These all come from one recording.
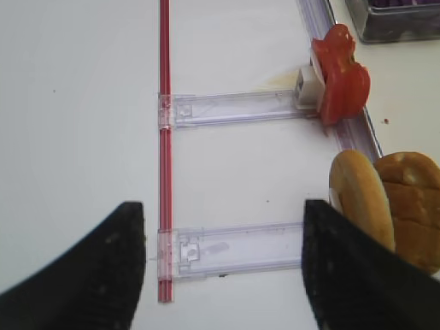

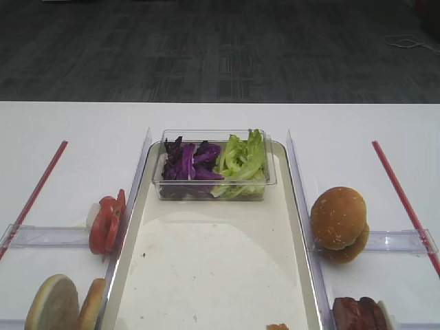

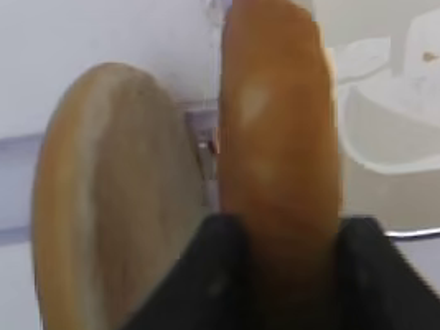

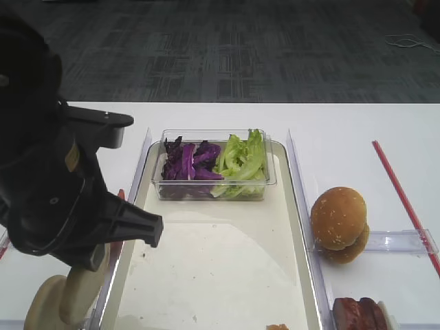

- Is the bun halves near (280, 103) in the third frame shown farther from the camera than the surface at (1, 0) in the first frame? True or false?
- False.
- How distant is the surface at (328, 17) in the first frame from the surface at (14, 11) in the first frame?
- Approx. 0.364 m.
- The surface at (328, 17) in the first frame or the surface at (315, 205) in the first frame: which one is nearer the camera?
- The surface at (315, 205) in the first frame.
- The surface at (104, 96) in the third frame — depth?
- Approx. 0.190 m.
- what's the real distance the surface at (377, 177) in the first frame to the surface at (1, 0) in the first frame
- Approx. 0.476 m.
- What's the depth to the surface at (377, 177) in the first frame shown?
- Approx. 0.260 m.
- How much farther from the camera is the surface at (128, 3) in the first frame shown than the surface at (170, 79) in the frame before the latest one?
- 0.236 m.
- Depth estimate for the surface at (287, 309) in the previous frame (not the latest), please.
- Approx. 0.109 m.
